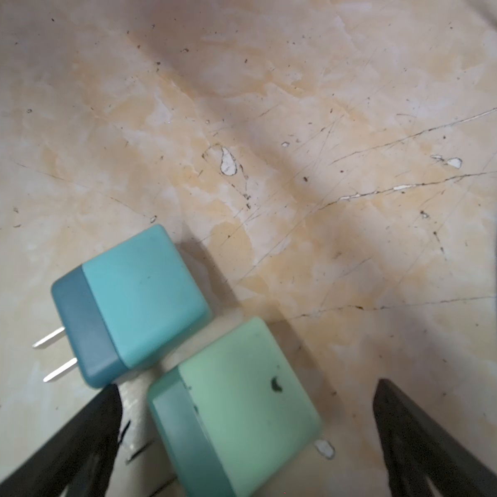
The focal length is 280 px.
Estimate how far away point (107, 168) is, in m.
0.149
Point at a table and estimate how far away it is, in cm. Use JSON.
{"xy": [271, 129], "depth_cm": 15.6}
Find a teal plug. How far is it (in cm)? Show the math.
Position in the image: (138, 296)
Endpoints: (83, 263), (139, 367)
Size in pixels = √((139 − 83)² + (367 − 263)²) = 118 px
Real size ≈ 4.1 cm
Distance = focal length × real size / size in pixels = 280 × 4.1 / 118 = 9.7 cm
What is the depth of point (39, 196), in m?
0.144
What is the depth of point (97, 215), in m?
0.140
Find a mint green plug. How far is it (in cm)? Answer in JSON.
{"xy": [237, 413], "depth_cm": 8.6}
